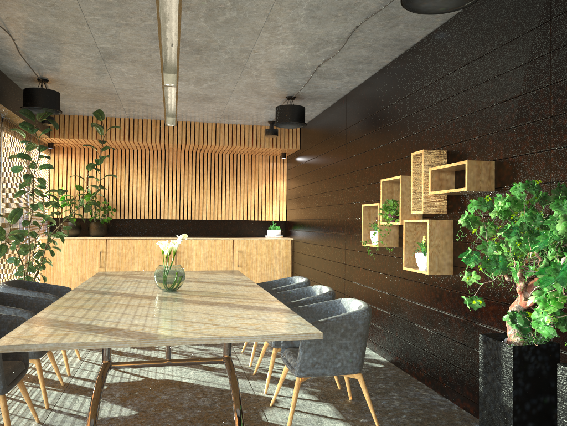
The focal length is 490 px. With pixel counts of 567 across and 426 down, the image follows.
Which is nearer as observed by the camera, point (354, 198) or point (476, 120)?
point (476, 120)

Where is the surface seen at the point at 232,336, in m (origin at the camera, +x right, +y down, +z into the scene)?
(-0.29, 0.71, 2.84)

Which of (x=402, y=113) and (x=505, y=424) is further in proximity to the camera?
(x=402, y=113)

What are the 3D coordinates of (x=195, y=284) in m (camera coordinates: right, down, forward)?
(-0.93, 0.75, 5.20)

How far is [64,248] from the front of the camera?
931 centimetres

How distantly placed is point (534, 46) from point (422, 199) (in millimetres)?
1551

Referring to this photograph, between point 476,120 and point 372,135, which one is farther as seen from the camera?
point 372,135

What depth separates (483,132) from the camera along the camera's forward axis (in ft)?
13.2

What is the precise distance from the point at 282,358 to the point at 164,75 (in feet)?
8.77

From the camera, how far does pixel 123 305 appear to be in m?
3.82

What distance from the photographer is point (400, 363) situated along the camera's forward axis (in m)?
5.39

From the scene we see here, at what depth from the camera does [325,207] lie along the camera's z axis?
8.14 meters

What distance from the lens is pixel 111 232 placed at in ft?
33.7

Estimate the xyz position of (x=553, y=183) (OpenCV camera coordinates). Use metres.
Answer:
(1.80, -0.20, 3.27)

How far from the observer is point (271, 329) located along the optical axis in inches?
120

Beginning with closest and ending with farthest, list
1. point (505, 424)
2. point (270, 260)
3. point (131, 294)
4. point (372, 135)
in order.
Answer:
1. point (505, 424)
2. point (131, 294)
3. point (372, 135)
4. point (270, 260)

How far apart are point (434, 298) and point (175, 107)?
3461 millimetres

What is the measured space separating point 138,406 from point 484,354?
2849mm

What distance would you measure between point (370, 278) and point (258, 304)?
2621mm

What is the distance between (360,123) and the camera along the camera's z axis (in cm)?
666

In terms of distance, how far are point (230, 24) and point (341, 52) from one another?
138cm

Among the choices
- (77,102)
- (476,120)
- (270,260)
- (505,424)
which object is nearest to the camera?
(505,424)

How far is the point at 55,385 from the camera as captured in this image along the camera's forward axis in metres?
4.72
